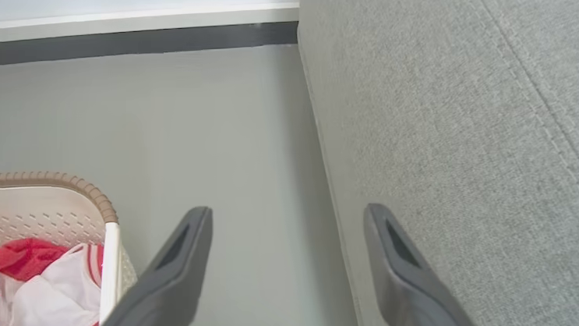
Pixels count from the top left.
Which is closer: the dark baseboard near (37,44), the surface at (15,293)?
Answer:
The surface at (15,293)
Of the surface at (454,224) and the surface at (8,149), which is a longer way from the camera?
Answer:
The surface at (8,149)
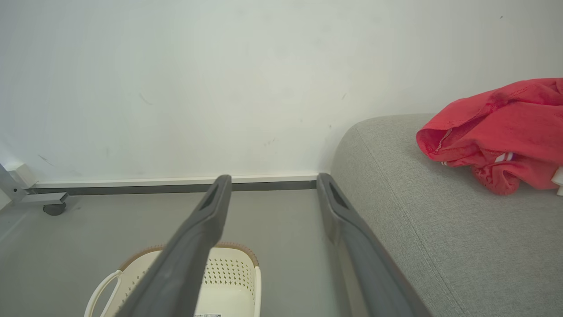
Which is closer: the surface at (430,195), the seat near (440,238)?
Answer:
The seat near (440,238)
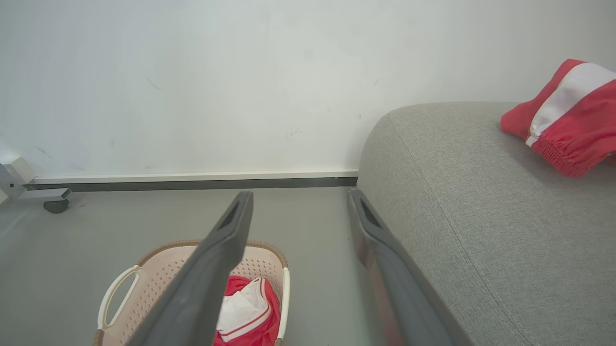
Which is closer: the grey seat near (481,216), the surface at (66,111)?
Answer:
The grey seat near (481,216)
